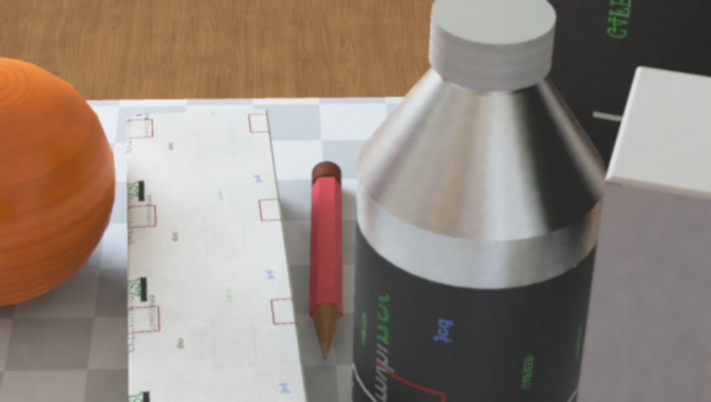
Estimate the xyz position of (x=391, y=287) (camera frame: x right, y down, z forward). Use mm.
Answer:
(9, 22, 424)

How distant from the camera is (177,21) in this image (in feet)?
6.674

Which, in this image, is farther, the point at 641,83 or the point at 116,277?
the point at 116,277

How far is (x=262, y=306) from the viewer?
1.600 feet

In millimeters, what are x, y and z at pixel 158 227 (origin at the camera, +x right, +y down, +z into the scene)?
(-61, 8, 518)

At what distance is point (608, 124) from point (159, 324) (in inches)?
5.56

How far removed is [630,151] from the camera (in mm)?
293

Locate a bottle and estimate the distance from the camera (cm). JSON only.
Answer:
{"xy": [476, 221], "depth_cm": 40.3}

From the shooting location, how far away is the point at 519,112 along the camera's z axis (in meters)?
0.403

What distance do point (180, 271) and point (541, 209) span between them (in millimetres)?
137

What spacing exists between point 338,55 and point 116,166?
1.377 m

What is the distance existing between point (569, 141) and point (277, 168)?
21.2 cm

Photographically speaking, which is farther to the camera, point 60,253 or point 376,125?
point 376,125

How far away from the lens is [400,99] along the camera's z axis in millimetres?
650

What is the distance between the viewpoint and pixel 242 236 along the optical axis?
1.691ft

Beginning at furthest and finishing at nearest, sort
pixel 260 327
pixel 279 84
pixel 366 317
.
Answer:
pixel 279 84
pixel 260 327
pixel 366 317

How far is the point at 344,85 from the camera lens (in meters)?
1.918

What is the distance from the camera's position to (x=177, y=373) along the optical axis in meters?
0.463
